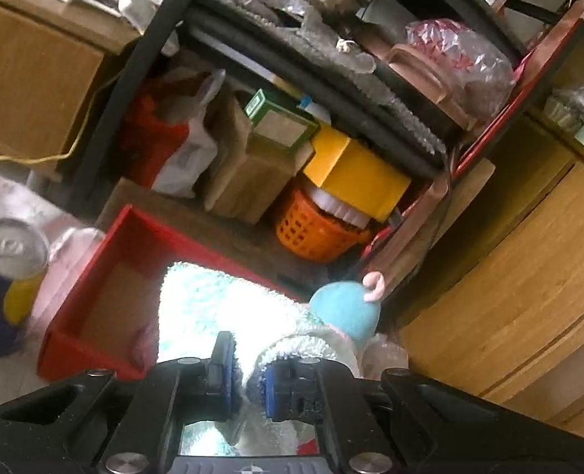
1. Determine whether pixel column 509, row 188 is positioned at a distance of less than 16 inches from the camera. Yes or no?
No.
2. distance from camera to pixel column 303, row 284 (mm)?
874 millimeters.
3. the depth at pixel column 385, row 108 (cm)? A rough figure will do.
63 centimeters.
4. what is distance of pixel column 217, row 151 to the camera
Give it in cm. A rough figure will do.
78 centimeters.
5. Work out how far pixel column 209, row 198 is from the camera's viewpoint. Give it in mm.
814 millimeters.
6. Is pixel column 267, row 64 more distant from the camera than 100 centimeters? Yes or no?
No.
